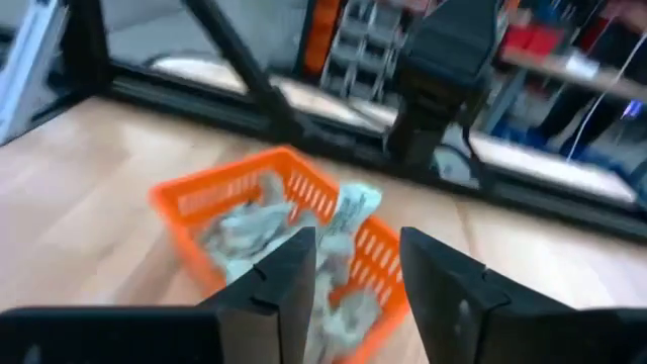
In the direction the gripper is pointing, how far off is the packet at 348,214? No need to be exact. 10 centimetres
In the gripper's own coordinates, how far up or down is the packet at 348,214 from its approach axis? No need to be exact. down: 4 centimetres
